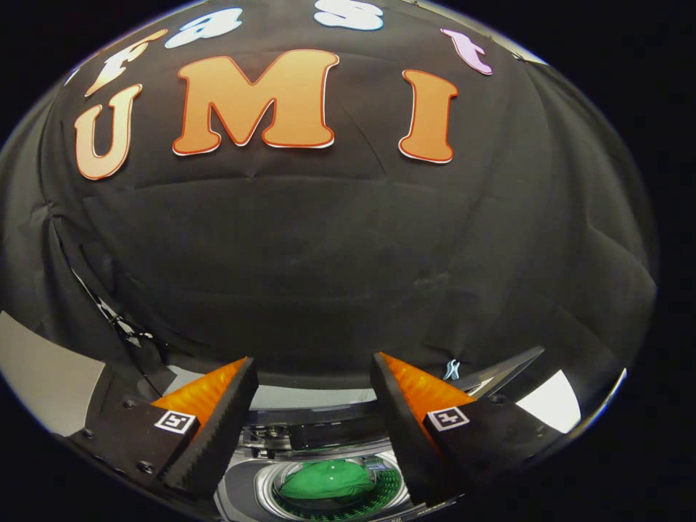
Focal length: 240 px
point x=341, y=272 depth: 65.1 cm
point x=394, y=177 camera depth: 54.6 cm
3D dist point x=485, y=169 to point x=402, y=269: 44.3 cm
true distance point x=394, y=177 to point x=140, y=210: 67.8 cm
point x=402, y=269 depth value: 68.5 cm
lens-to-point x=177, y=312 distance: 65.4 cm
